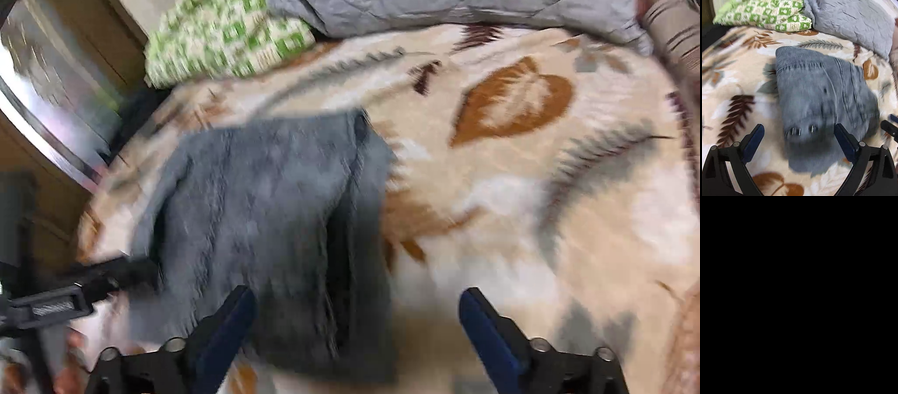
Input: Between the surface at (756,132) and the surface at (823,126), how much farther out is the latter? Reply in plain English.
Output: The range offset of the surface at (823,126) beyond the surface at (756,132) is 2.5 centimeters.
Input: Please identify which of the surface at (721,109) and the surface at (758,165) is nearest the camera. Reply in plain English.
Output: Comparing how far the surface at (721,109) and the surface at (758,165) are from the camera, the nearer is the surface at (758,165).
Input: What distance separates the leaf-patterned blanket @ (727,90) from the camera? Reply in plain English.
Output: From where the picture was taken, the leaf-patterned blanket @ (727,90) is about 17.3 centimeters away.
Input: Is the surface at (813,91) more remote from the camera than the surface at (752,124)? Answer yes or no.
Output: No.
Input: In three-dimensional space, how far apart are the leaf-patterned blanket @ (727,90) and the surface at (766,133)? Reply in plain English.
Output: Straight-line distance, the leaf-patterned blanket @ (727,90) to the surface at (766,133): 14.0 centimeters.
Input: Find the depth of the surface at (766,133). Reply in plain English.
Output: From the lens, the surface at (766,133) is about 15.5 centimeters away.
Input: What's the straight distance from the surface at (752,124) over to the surface at (823,126)? Reply in plain English.
Output: In the real scene, the surface at (752,124) and the surface at (823,126) are separated by 13.0 centimeters, point to point.
